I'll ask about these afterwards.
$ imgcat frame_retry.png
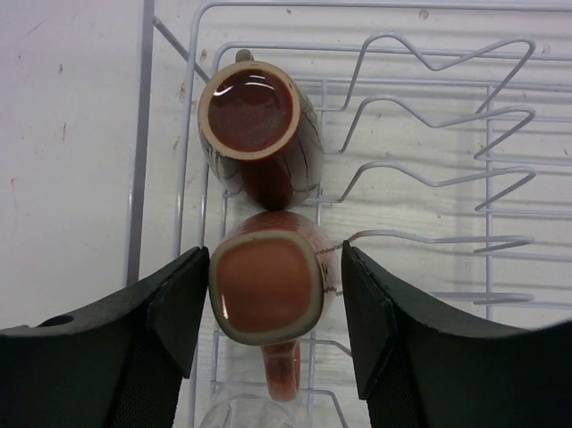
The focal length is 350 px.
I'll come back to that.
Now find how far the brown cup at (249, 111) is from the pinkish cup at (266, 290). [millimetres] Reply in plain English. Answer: The segment joining the pinkish cup at (266, 290) and the brown cup at (249, 111) has a length of 71 mm.
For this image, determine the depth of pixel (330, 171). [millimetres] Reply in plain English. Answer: In this image, the depth of pixel (330, 171) is roughly 247 mm.
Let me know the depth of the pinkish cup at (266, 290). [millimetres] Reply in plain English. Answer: The z-distance from the camera to the pinkish cup at (266, 290) is 138 mm.
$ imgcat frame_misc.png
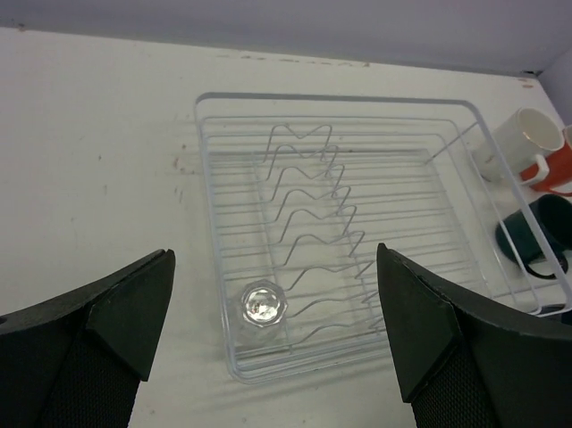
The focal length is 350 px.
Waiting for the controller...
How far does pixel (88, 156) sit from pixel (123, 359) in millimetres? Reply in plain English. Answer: The real-world distance between pixel (123, 359) and pixel (88, 156) is approximately 416 mm.
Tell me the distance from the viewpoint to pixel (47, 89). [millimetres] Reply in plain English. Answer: Relative to the camera, pixel (47, 89) sits at a depth of 470 mm.
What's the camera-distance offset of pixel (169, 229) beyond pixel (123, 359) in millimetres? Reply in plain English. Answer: The depth of pixel (169, 229) exceeds that of pixel (123, 359) by 325 mm.
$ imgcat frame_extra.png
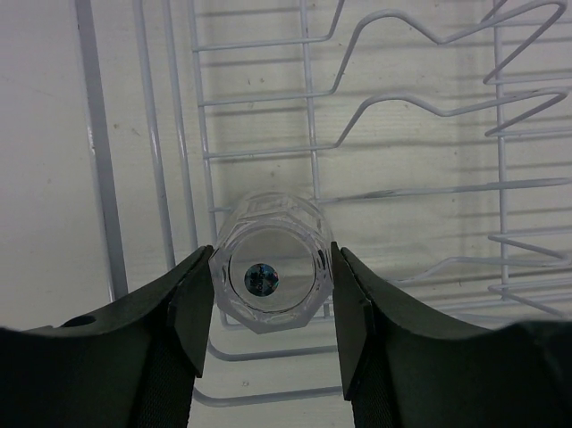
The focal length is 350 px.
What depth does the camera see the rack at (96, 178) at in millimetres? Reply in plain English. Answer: The estimated depth of the rack at (96, 178) from the camera is 219 mm.
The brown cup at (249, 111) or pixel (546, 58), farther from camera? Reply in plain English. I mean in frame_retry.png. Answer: Of the brown cup at (249, 111) and pixel (546, 58), the more distant from the viewpoint is pixel (546, 58).
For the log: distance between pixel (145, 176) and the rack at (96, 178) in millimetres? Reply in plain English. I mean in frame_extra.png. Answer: Pixel (145, 176) and the rack at (96, 178) sit about 31 mm from each other.
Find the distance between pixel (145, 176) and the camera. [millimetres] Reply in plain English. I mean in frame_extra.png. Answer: The camera sees pixel (145, 176) at a depth of 219 mm.
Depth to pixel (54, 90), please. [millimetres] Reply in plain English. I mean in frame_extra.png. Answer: Looking through the camera, pixel (54, 90) is about 212 mm away.
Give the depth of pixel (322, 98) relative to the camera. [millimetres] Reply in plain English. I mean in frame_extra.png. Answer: The distance from the camera to pixel (322, 98) comes out to 218 mm.
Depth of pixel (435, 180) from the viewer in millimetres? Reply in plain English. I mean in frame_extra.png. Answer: The distance from the camera to pixel (435, 180) is 225 mm.
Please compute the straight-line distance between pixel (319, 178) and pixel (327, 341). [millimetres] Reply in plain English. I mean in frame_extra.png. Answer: The real-world distance between pixel (319, 178) and pixel (327, 341) is approximately 109 mm.
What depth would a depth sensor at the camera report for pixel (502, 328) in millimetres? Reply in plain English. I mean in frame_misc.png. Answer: In camera coordinates, pixel (502, 328) has a depth of 64 mm.
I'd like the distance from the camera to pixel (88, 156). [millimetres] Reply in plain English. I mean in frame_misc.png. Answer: The camera depth at pixel (88, 156) is 443 mm.
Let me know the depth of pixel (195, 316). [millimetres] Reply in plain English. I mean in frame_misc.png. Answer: The camera depth at pixel (195, 316) is 395 mm.
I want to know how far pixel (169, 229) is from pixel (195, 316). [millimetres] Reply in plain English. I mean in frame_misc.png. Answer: The 3D distance between pixel (169, 229) and pixel (195, 316) comes to 111 mm.
